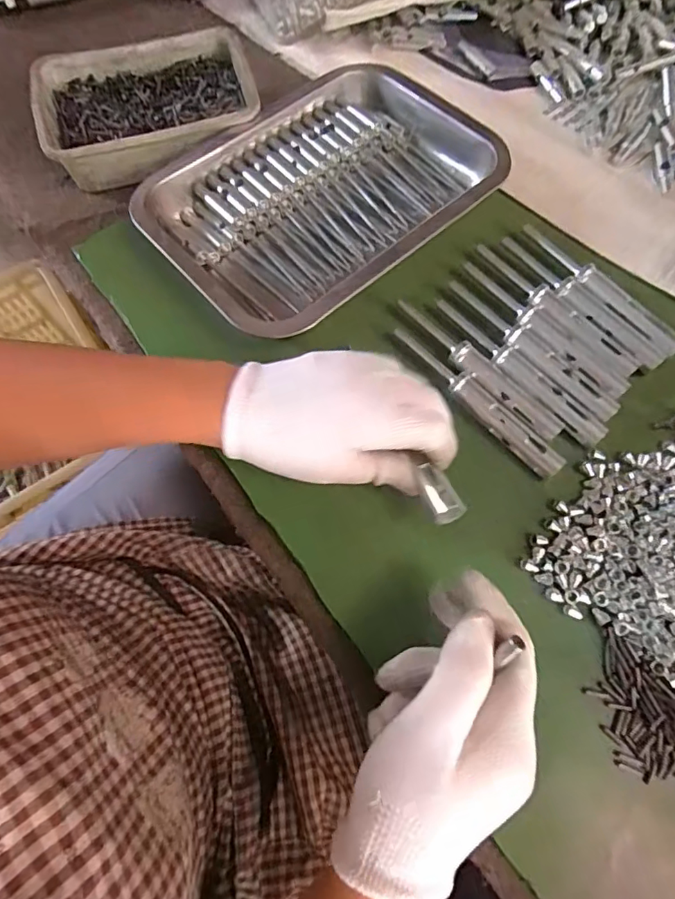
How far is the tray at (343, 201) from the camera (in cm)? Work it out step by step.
Opposite edges: (196, 288), (450, 103)
Actual span ≈ 24.5 cm
Apparent span = √((450 − 196)² + (288 − 103)²) = 314 px
Focal length ≈ 510 px
Depth = focal length × actual span ÷ apparent span = 510 × 24.5 ÷ 314 = 39.8 cm
